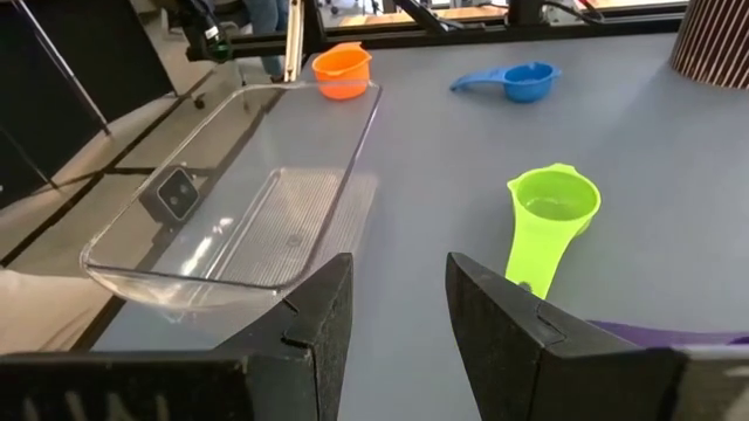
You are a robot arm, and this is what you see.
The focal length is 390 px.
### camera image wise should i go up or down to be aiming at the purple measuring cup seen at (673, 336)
down

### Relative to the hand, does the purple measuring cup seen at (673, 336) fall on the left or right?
right

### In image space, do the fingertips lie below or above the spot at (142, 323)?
above

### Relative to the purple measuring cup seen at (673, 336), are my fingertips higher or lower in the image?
higher

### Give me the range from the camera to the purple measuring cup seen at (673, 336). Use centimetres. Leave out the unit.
24.5

